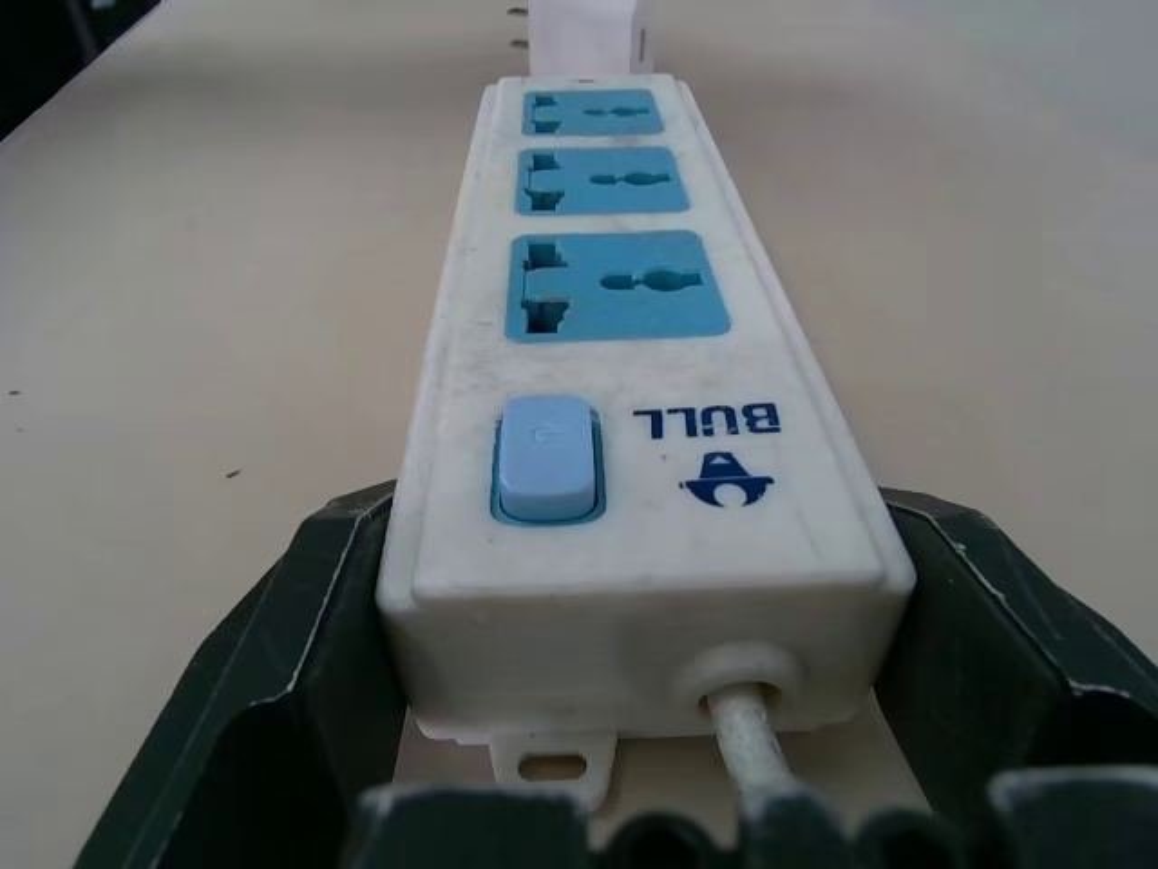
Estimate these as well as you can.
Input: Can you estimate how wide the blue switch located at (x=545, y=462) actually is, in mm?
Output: about 11 mm
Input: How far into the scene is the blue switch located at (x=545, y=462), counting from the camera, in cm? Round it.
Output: about 8 cm
